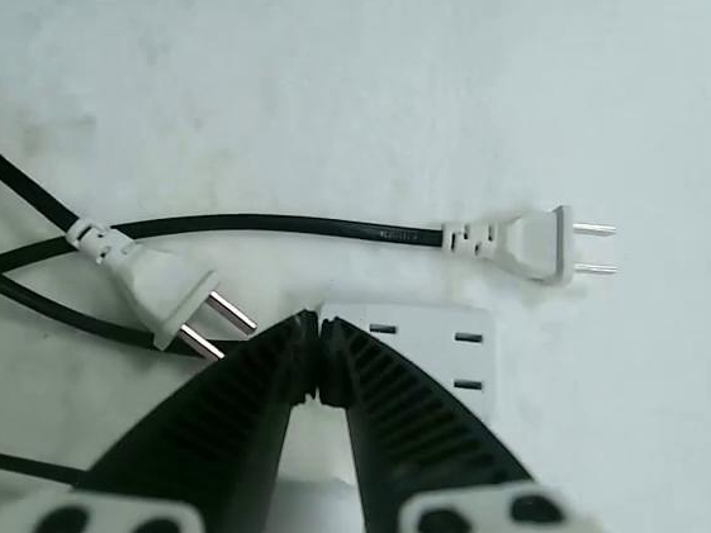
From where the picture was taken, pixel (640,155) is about 20 cm away.
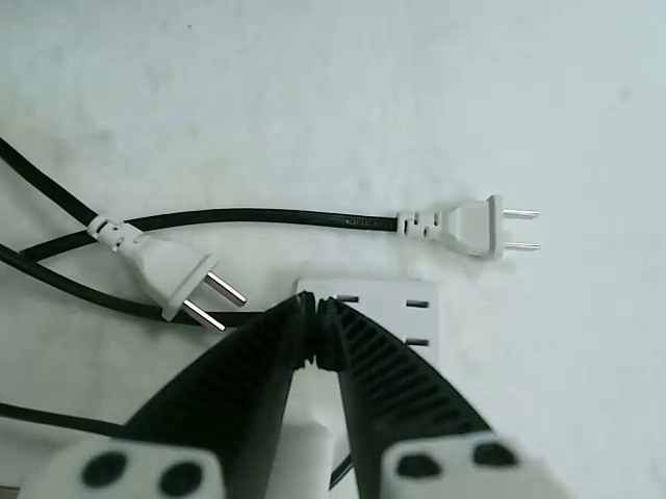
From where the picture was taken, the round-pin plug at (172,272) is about 15 cm away.
